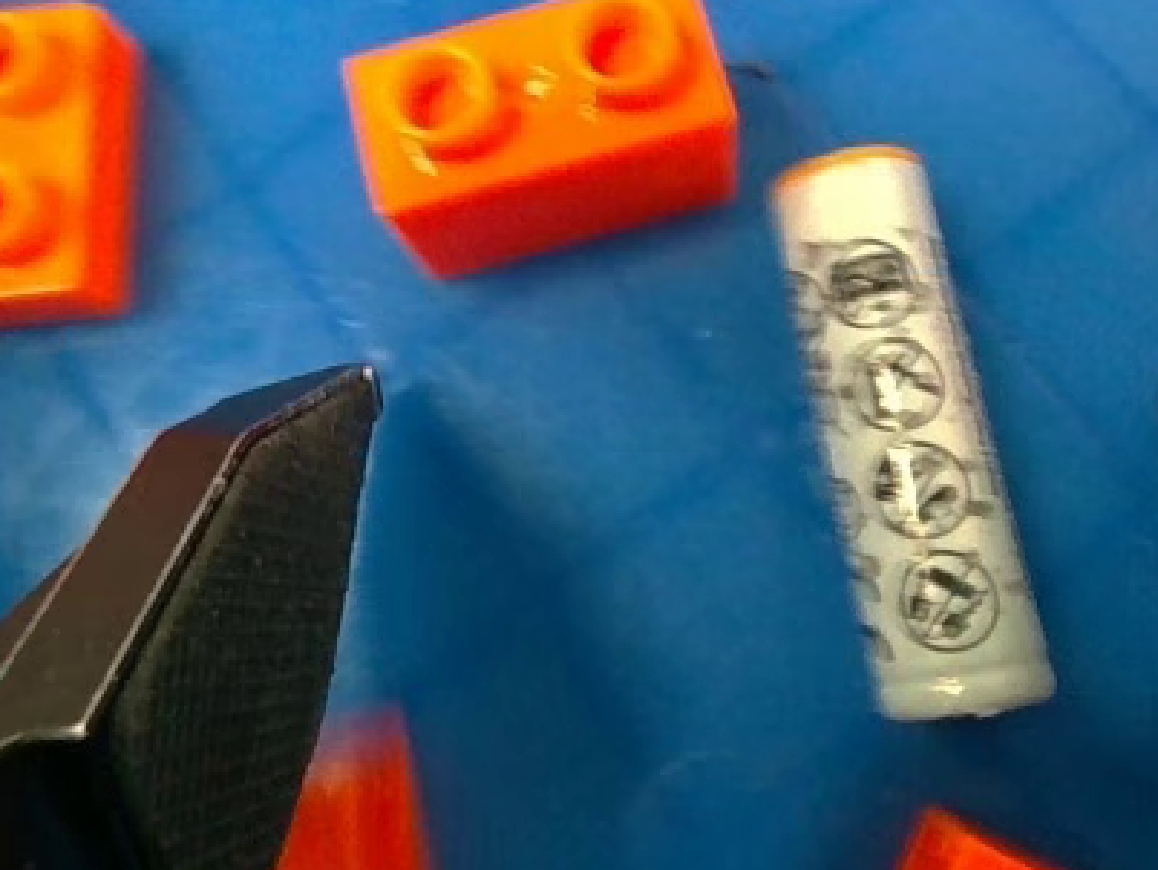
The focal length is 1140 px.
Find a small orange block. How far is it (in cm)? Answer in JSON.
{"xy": [537, 110], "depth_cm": 10.1}
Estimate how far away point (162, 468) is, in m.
0.073
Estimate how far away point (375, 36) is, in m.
0.125
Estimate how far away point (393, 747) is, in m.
0.100
